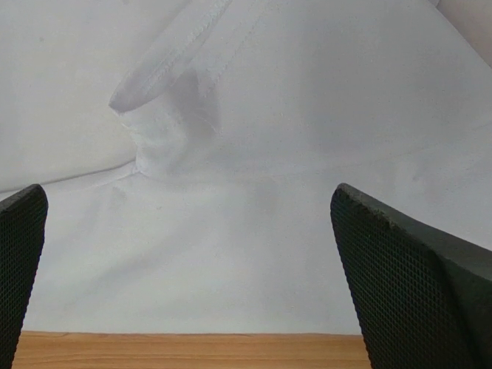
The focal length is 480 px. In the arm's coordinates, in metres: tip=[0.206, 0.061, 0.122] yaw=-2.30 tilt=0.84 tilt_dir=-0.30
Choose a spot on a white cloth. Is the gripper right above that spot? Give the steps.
White cloth: at (309, 84)
Going straight down, the gripper lands at: (285, 135)
Offset right in the picture ≈ 0.012 m
Offset up in the picture ≈ 0.027 m
Picture right, in the arm's axes = (cos(yaw), sin(yaw)) = (cos(-2.30), sin(-2.30)) = (-0.666, -0.746)
Picture up, in the arm's axes = (-sin(yaw), cos(yaw)) = (0.746, -0.666)
Move = offset right × picture right + offset up × picture up = 0.012 × (-0.666, -0.746) + 0.027 × (0.746, -0.666) = (0.012, -0.027) m
Goal = tip + move = (0.206, 0.061) + (0.012, -0.027) = (0.218, 0.034) m
Length of the move = √(0.012² + (-0.027)²) = 0.030 m
Lined up (within 0.02 m)? 0.030 ≥ 0.02, so no
